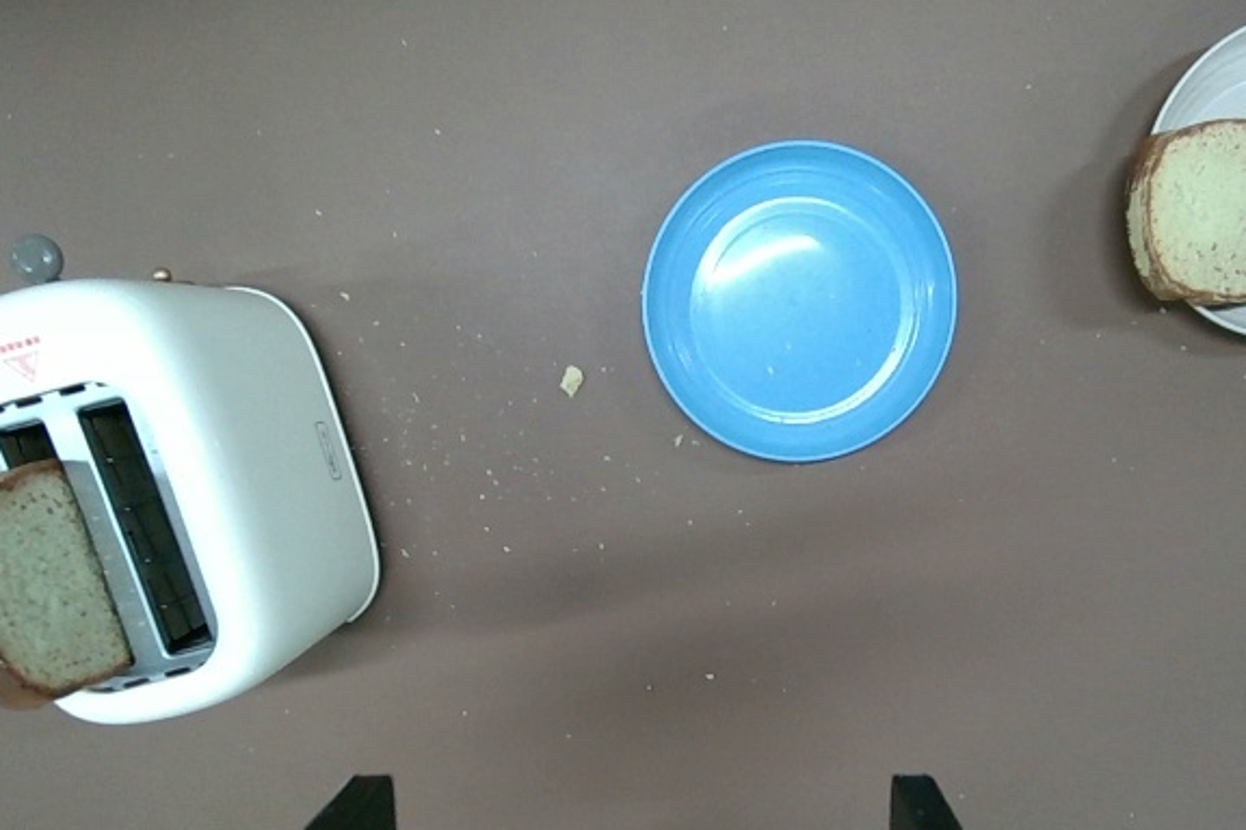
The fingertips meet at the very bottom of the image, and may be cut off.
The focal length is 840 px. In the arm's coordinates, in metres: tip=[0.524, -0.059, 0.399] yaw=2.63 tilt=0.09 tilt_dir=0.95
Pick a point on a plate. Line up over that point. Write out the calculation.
Plate: pixel (801, 277)
Spot straight below the gripper: (689, 460)
Offset right in the picture ~ 0.074 m
Offset up in the picture ~ 0.118 m
Picture right, in the arm's axes = (cos(yaw), sin(yaw)) = (cos(2.63), sin(2.63)) = (-0.872, 0.490)
Picture up, in the arm's axes = (-sin(yaw), cos(yaw)) = (-0.490, -0.872)
Move = offset right * picture right + offset up * picture up = 0.074 * (-0.872, 0.490) + 0.118 * (-0.490, -0.872) = (-0.122, -0.067) m
Goal = tip + move = (0.524, -0.059) + (-0.122, -0.067) = (0.402, -0.126) m
Distance to move = sqrt((-0.122)**2 + (-0.067)**2) = 0.139 m
Lined up before moving (within 0.02 m)? 0.139 >= 0.02, so no
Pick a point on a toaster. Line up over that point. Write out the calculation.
Toaster: pixel (180, 396)
Spot straight below the gripper: (689, 460)
Offset right in the picture ~ -0.242 m
Offset up in the picture ~ 0.060 m
Picture right, in the arm's axes = (cos(yaw), sin(yaw)) = (cos(2.63), sin(2.63)) = (-0.872, 0.490)
Picture up, in the arm's axes = (-sin(yaw), cos(yaw)) = (-0.490, -0.872)
Move = offset right * picture right + offset up * picture up = -0.242 * (-0.872, 0.490) + 0.060 * (-0.490, -0.872) = (0.182, -0.171) m
Goal = tip + move = (0.524, -0.059) + (0.182, -0.171) = (0.706, -0.230) m
Distance to move = sqrt(0.182**2 + (-0.171)**2) = 0.250 m
Lined up before moving (within 0.02 m)? 0.250 >= 0.02, so no
